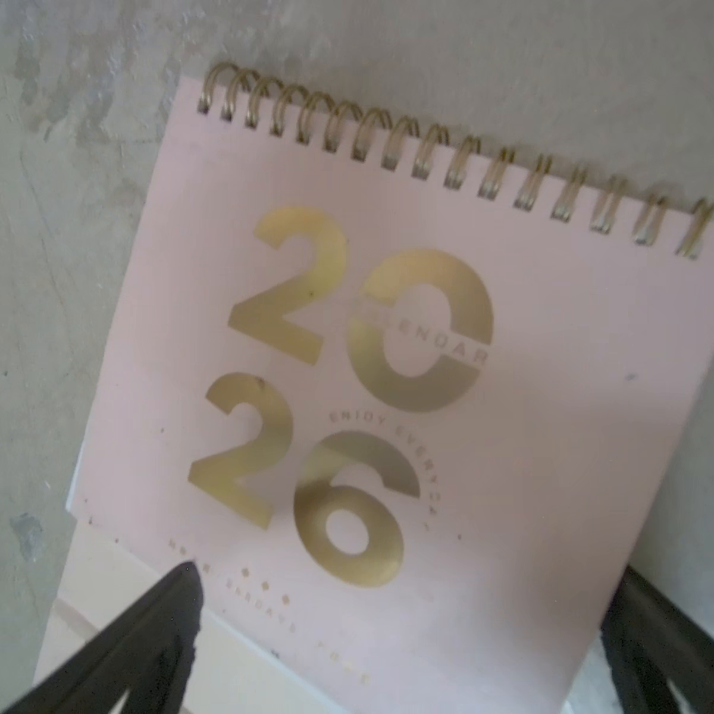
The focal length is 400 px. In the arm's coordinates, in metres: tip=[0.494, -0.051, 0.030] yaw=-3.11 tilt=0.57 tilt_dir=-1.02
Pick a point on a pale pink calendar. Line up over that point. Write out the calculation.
Pale pink calendar: at (417, 333)
Going straight down, the gripper lands at: (405, 573)
Offset right in the image: about 0.003 m
Offset up in the image: about 0.056 m
Image right, in the arm's axes = (cos(yaw), sin(yaw)) = (cos(-3.11), sin(-3.11)) = (-1.000, -0.032)
Image up, in the arm's axes = (-sin(yaw), cos(yaw)) = (0.032, -1.000)
Move = offset right * image right + offset up * image up = 0.003 * (-1.000, -0.032) + 0.056 * (0.032, -1.000) = (-0.001, -0.056) m
Target = tip + move = (0.494, -0.051) + (-0.001, -0.056) = (0.493, -0.107) m
Length of the move = sqrt((-0.001)^2 + (-0.056)^2) = 0.056 m
Lined up before the move (within 0.02 m)? 0.056 >= 0.02, so no
